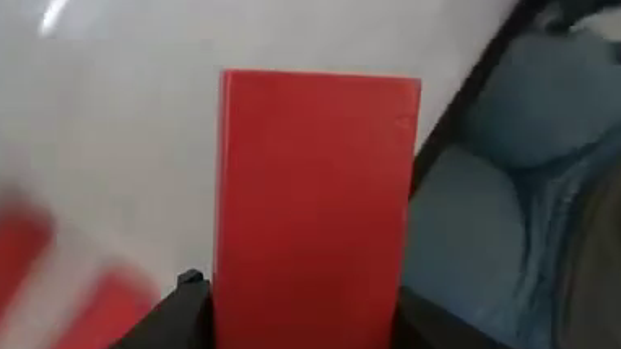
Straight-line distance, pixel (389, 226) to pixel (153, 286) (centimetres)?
Best guess: 19.6 cm.
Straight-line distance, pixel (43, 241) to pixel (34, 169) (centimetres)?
Best guess: 3.3 cm.
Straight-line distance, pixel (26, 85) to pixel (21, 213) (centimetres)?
Best guess: 5.4 cm.
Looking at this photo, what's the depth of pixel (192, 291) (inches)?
Close to 3.7 in.
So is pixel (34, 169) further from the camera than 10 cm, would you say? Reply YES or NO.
YES.
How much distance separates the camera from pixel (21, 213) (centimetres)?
The camera is 21.0 cm from pixel (21, 213).
